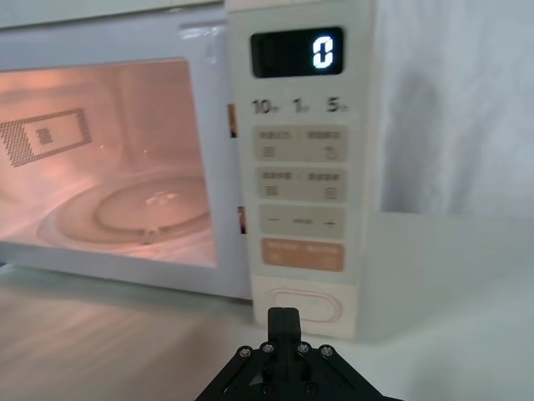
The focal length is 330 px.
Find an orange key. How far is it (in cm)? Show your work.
Pixel: (302, 255)
Opposite edges: (261, 250), (342, 258)
Size in the image = √((342 - 261)² + (258 - 250)²) = 81 px
True size ≈ 5.8 cm
Depth = focal length · true size / size in the image = 330 · 5.8 / 81 = 23.6 cm
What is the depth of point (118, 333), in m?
0.290
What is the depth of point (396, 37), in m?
0.453
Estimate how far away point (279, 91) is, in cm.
19.0
